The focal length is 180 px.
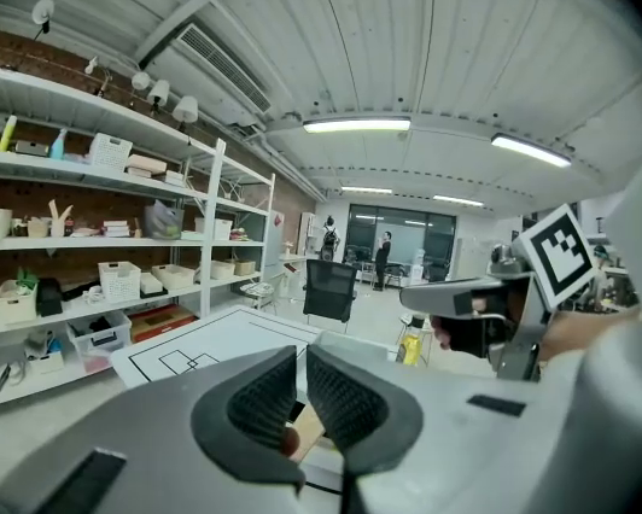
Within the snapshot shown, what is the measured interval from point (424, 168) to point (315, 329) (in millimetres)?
3981

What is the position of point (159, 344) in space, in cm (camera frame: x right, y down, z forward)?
(-48.5, 27.3, 39.9)

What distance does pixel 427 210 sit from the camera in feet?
17.413

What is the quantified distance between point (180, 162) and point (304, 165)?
9.919ft

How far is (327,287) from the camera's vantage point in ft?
5.982

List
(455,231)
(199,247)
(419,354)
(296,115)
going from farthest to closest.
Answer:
(455,231) > (199,247) > (296,115) > (419,354)

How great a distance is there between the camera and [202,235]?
56.38 inches

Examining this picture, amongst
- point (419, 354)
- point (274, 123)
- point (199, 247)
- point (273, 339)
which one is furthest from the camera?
point (274, 123)

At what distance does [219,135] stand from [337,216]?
4110 millimetres

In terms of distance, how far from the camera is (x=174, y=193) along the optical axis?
46.96 inches

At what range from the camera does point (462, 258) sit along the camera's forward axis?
4.690 metres

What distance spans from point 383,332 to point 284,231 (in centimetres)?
307.5

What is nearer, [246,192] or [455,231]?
[246,192]

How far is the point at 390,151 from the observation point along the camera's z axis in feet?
9.614

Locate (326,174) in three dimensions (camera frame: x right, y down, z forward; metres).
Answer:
(0.155, -1.967, 4.129)

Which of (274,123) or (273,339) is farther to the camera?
(274,123)

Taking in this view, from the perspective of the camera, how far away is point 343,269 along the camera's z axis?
1.722 m

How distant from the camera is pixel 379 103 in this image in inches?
71.59

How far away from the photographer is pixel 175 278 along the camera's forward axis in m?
1.220

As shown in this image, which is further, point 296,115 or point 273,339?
point 296,115

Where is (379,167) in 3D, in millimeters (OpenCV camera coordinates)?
(1289, -1927, 3664)

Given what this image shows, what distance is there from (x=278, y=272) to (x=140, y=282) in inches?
88.65

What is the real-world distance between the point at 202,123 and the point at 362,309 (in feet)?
13.023
